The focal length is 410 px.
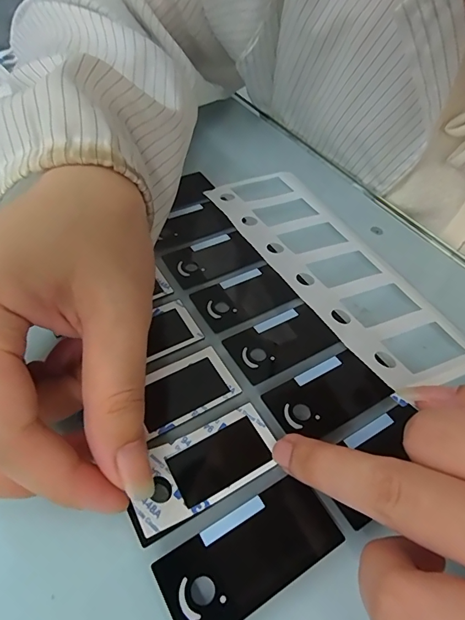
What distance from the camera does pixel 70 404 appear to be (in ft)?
0.52

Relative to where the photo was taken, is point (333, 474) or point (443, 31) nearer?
point (333, 474)

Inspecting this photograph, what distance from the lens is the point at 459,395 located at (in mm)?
136

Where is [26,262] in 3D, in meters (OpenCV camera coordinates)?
(-0.060, -0.014, 0.119)

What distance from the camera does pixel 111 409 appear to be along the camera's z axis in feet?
0.42

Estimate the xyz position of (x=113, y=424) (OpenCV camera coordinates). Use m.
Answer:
(-0.038, 0.036, 0.129)

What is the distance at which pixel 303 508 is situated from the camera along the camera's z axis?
0.481ft

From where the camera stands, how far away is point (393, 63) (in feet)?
0.69

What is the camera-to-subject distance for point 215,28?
270 mm

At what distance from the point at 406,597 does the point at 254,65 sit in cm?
30.7

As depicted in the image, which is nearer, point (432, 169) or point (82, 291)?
point (82, 291)

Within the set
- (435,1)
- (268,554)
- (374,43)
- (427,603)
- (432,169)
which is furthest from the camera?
(432,169)

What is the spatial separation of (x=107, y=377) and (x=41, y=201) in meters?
0.06

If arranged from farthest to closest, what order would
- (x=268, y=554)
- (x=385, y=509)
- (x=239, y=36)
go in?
(x=239, y=36)
(x=268, y=554)
(x=385, y=509)

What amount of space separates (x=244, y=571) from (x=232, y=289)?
0.409 feet

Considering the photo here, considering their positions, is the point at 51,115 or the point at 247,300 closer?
the point at 51,115

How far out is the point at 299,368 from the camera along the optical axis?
185 mm

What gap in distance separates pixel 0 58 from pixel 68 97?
0.27 m

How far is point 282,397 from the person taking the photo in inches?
6.91

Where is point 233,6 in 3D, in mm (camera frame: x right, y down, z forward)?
(1, -186, 252)

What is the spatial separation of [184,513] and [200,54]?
0.30 metres

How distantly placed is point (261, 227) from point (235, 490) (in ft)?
0.48

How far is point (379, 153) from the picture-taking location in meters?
0.26
